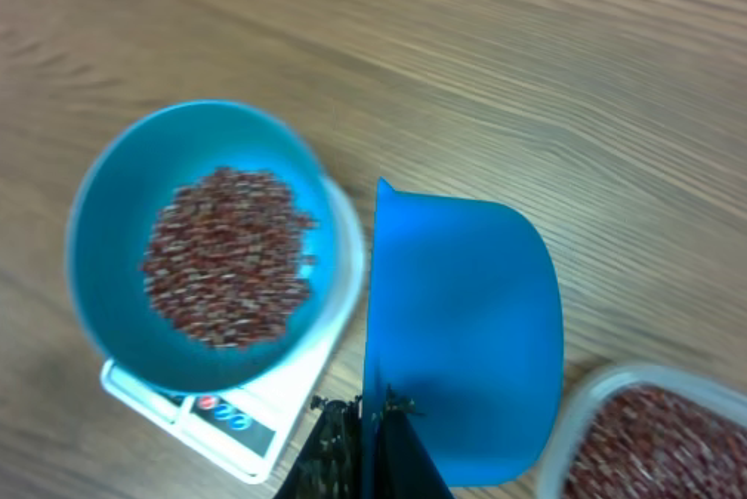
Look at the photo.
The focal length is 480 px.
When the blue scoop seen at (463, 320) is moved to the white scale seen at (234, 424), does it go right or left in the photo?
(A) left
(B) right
A
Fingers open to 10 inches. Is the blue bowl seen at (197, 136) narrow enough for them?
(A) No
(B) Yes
B
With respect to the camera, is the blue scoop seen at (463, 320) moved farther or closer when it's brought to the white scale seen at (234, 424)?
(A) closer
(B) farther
B
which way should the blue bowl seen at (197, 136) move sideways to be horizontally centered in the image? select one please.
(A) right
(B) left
A
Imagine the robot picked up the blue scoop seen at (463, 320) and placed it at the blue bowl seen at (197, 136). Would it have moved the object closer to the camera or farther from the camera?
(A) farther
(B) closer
A
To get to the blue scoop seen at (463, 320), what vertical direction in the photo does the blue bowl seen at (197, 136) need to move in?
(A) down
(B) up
A
